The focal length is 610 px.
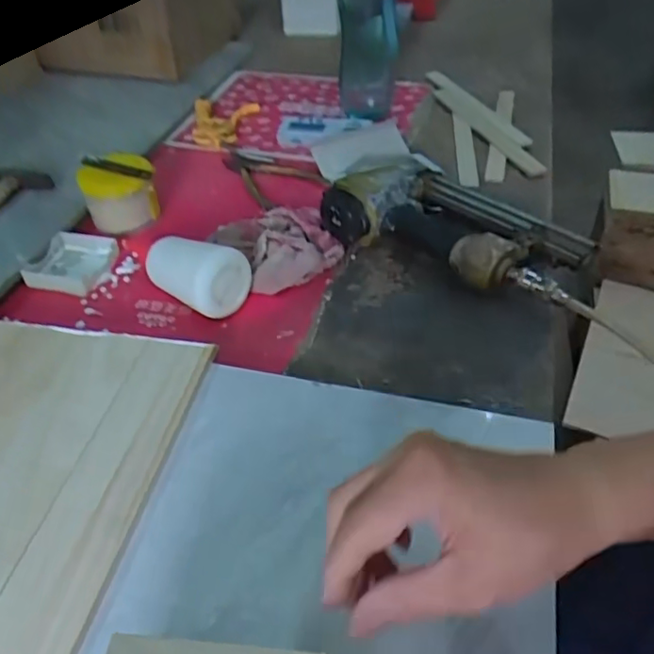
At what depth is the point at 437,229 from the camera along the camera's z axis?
61.1cm

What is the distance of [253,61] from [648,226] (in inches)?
30.38

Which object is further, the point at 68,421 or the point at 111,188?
the point at 111,188

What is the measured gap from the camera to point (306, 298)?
0.589 m

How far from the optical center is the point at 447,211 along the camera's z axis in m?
0.642

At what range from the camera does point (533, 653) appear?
32.3 cm

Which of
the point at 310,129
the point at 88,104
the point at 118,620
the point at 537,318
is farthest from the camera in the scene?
the point at 88,104

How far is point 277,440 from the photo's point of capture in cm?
43.3

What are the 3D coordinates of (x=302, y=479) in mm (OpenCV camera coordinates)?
(-17, 103, 413)

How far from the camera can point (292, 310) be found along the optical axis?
57.2 cm

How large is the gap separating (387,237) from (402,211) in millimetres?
30

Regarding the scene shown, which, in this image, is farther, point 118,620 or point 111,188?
point 111,188

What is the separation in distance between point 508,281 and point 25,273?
46.8 cm

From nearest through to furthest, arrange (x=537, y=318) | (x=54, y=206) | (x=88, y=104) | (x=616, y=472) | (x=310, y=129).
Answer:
1. (x=616, y=472)
2. (x=537, y=318)
3. (x=54, y=206)
4. (x=310, y=129)
5. (x=88, y=104)

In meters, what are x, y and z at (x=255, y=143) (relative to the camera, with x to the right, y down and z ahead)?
(-0.098, -0.251, 0.839)

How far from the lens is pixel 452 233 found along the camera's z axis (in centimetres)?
61.3

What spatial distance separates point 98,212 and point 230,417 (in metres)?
0.343

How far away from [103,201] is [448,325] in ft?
1.274

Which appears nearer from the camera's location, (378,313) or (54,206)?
(378,313)

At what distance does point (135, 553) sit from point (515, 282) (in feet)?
1.234

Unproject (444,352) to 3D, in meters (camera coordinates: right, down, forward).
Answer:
(0.098, 0.022, 0.512)

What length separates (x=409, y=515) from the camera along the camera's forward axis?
0.875ft

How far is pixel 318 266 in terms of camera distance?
608 mm
